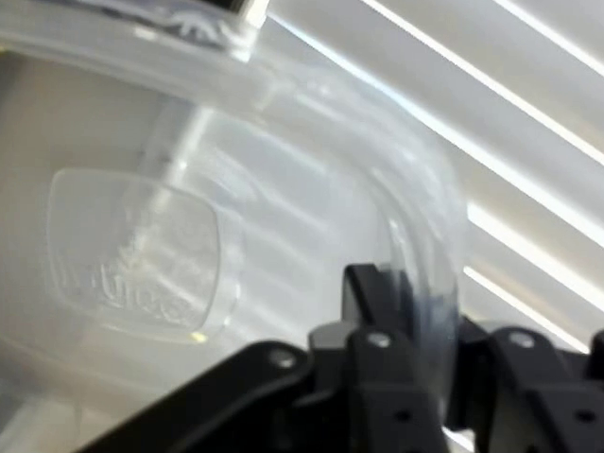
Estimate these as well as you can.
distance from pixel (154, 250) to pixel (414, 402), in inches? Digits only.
5.4
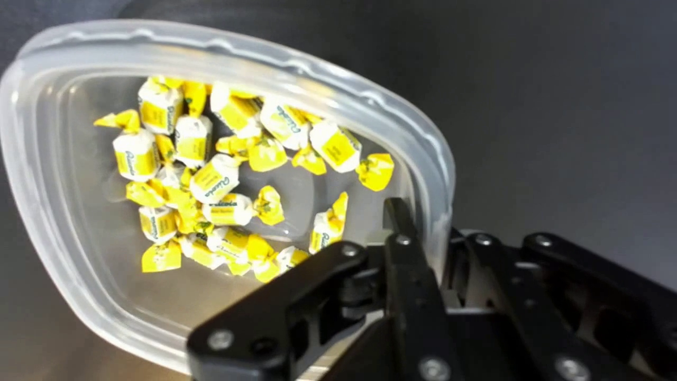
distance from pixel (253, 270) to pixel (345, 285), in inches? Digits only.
5.2
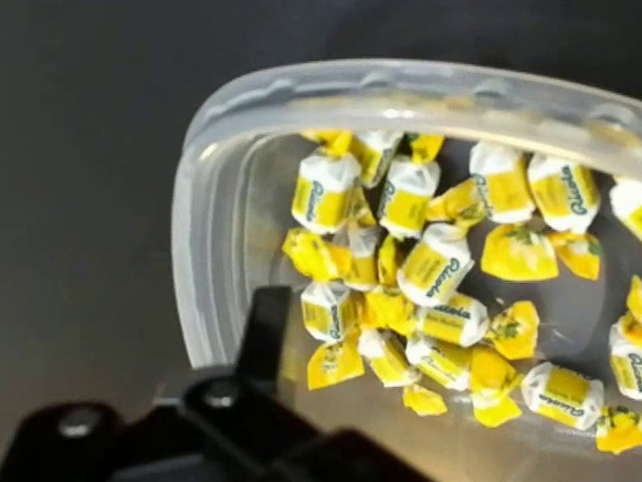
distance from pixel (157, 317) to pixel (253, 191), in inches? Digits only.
4.8
